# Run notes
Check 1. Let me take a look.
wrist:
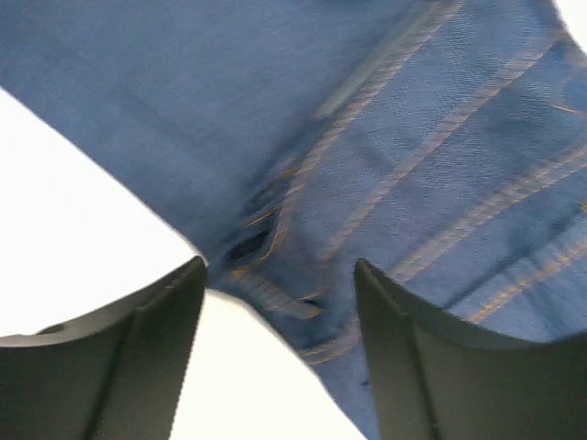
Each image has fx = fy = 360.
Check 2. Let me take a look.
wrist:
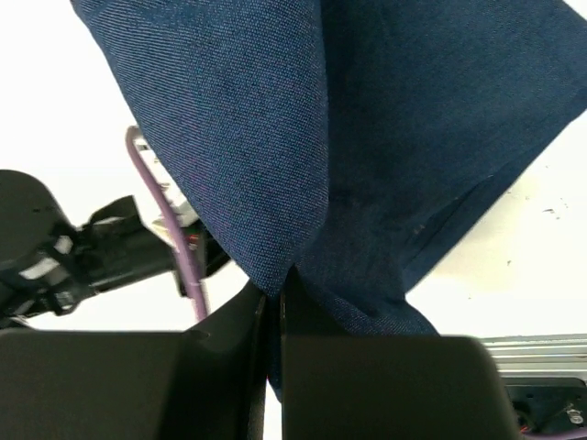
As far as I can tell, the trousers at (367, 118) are 23.3 cm from the camera.
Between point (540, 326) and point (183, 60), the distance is 38.0 cm.
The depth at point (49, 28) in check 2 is 34.6 cm.
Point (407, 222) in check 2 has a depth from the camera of 27.1 cm.
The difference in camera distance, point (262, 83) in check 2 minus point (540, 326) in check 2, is -22.9 cm.
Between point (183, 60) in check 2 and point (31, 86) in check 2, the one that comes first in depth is point (183, 60) in check 2.
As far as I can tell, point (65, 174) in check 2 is 42.9 cm from the camera.
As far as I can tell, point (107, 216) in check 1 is 19.0 cm from the camera.
